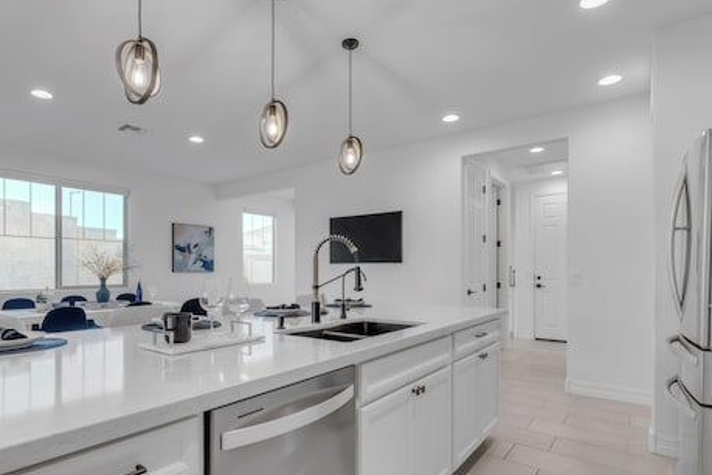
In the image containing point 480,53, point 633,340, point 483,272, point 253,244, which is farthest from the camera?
point 253,244

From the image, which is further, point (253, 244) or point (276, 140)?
point (253, 244)

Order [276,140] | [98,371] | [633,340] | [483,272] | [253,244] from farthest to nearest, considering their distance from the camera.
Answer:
[253,244] → [483,272] → [633,340] → [276,140] → [98,371]

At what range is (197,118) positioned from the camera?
162 inches

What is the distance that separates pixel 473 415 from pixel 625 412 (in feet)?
6.40

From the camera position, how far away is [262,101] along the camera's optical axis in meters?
3.77

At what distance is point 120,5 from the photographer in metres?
2.33

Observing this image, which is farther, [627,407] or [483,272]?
[483,272]

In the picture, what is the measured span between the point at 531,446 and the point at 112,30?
12.6ft

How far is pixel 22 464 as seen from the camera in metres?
0.61

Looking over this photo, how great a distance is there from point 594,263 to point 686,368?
6.72 ft

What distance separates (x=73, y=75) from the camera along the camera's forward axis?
3096 mm

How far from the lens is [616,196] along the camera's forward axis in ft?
13.0

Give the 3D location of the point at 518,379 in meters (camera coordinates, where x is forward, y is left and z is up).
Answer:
(4.46, -1.70, -1.52)

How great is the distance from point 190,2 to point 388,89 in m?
1.76

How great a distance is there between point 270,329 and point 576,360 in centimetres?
331

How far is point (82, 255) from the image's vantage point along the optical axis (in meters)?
5.28

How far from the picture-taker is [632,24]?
2872 mm

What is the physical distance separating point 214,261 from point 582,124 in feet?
18.4

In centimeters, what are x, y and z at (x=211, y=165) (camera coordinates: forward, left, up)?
(591, 213, 104)

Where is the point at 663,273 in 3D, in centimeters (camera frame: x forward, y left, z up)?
(283, -194, -25)

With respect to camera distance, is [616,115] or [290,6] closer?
[290,6]

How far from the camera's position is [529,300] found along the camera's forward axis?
23.1 ft
